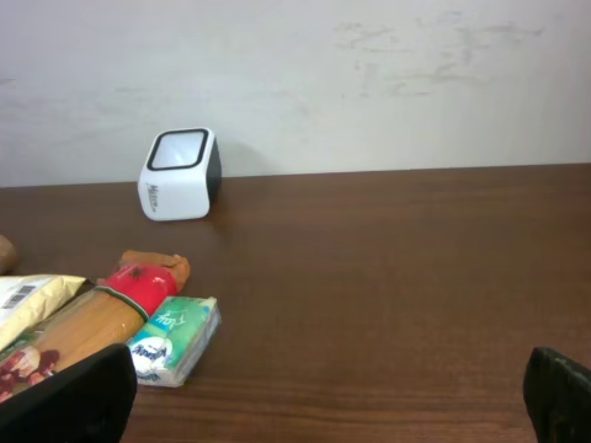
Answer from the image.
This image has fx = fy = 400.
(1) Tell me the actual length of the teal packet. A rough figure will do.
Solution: approx. 75 millimeters
